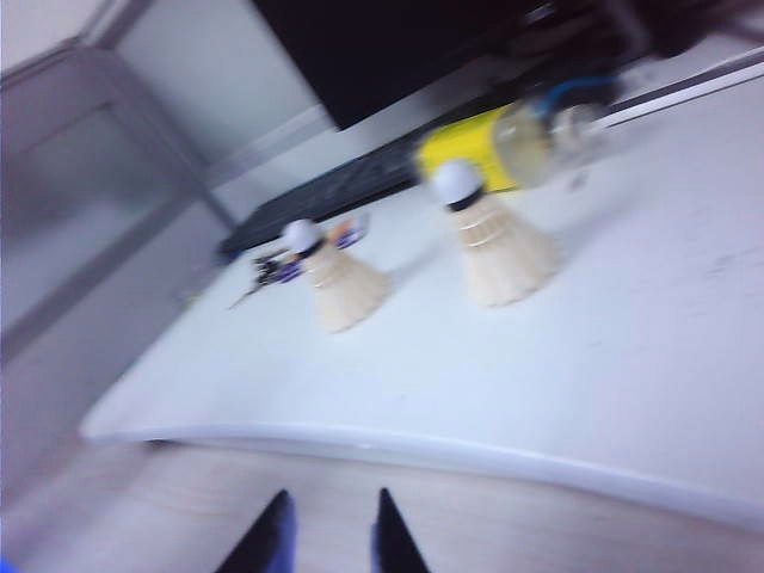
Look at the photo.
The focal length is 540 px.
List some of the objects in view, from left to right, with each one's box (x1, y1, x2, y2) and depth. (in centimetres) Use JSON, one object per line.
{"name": "black keyboard", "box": [220, 58, 609, 257], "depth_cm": 59.2}
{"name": "bunch of keys", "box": [229, 249, 288, 309], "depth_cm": 63.6}
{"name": "black monitor", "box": [254, 0, 532, 129], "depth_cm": 55.2}
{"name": "white shuttlecock", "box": [283, 220, 389, 332], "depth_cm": 41.2}
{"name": "yellow bottle", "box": [417, 100, 602, 191], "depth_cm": 40.6}
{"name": "white shuttlecock", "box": [430, 159, 557, 306], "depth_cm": 31.0}

